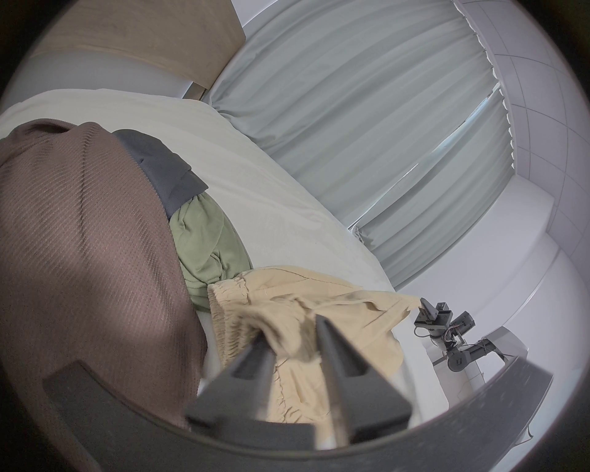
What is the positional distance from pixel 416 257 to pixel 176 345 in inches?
84.37

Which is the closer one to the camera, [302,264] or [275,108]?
[302,264]

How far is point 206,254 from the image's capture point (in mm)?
139

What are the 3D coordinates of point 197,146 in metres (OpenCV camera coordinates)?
(-0.231, -0.213, 0.312)

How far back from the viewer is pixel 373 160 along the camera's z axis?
1.017m

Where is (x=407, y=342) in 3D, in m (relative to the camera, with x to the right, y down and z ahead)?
(0.495, 0.468, 0.523)

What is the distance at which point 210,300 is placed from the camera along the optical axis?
0.124 m

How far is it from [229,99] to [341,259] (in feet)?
3.501

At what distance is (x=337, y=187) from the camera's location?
1141 millimetres

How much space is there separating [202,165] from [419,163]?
1469 millimetres

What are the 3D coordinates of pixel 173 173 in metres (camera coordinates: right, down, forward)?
(-0.133, -0.069, 0.142)

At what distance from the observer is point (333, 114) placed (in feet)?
2.781

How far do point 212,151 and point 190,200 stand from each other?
0.289m

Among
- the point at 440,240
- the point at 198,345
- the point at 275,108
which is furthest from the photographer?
the point at 440,240

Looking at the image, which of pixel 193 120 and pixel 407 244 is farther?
pixel 407 244

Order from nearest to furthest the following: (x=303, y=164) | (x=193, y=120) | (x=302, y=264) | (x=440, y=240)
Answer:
(x=302, y=264) < (x=193, y=120) < (x=303, y=164) < (x=440, y=240)

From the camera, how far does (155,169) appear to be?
121mm

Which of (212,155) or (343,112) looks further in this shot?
(343,112)

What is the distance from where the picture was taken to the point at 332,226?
902mm

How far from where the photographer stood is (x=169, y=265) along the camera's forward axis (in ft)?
0.343

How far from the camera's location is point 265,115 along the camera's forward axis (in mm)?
818

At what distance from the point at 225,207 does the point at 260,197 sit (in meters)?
0.143

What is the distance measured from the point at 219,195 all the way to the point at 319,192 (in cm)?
98.8
